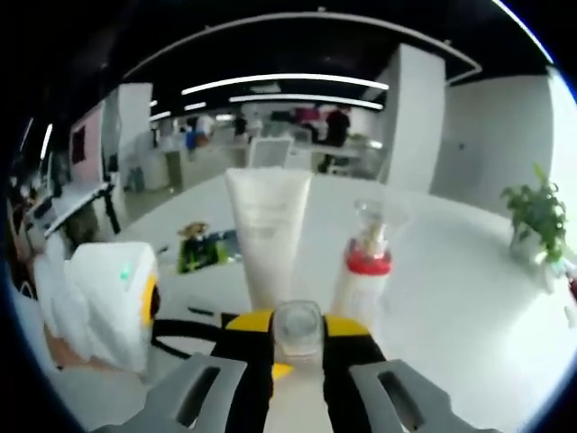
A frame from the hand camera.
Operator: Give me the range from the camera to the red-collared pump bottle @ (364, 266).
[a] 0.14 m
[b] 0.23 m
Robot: a
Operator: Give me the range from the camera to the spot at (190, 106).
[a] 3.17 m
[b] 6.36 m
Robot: a
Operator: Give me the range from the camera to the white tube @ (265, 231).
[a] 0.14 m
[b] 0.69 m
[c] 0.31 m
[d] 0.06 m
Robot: a
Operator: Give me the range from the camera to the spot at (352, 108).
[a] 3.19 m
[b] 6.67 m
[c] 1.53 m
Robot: a
